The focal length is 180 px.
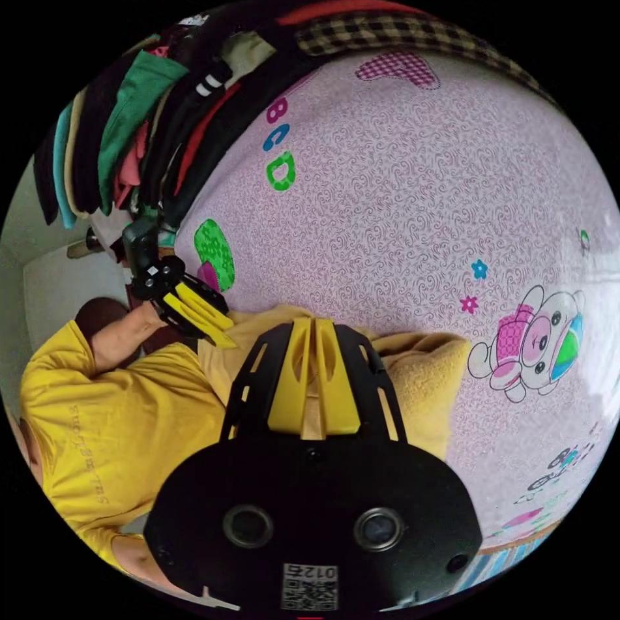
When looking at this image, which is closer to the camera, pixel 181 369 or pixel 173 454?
pixel 173 454

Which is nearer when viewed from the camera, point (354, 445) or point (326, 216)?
point (354, 445)

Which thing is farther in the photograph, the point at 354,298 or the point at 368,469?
the point at 354,298

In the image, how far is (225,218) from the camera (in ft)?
0.878

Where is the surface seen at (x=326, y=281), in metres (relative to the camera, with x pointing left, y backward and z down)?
(-0.018, -0.202, -0.032)

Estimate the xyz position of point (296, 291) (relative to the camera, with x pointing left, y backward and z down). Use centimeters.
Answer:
(1.7, -23.1, -2.4)

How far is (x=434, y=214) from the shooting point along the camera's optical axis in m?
0.121

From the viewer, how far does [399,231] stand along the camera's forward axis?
0.470 ft

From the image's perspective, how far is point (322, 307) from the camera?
0.707ft

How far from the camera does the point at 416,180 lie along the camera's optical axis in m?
0.118

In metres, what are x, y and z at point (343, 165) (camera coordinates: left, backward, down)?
(-0.032, -0.146, -0.143)

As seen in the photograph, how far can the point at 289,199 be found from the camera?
0.631 ft

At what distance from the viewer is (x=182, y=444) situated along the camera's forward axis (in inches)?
11.36

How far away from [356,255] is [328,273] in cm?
3.7

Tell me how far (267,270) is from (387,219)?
17.0cm

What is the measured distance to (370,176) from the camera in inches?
5.44

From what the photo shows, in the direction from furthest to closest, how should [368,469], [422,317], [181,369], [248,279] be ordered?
1. [181,369]
2. [248,279]
3. [422,317]
4. [368,469]

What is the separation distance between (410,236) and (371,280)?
0.055 meters

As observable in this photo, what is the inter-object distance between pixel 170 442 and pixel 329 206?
1.745 feet

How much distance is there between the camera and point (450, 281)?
128mm

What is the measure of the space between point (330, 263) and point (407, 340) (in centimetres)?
11.1

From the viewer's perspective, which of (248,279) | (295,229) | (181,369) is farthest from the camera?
(181,369)

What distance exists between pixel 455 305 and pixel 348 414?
0.139 m
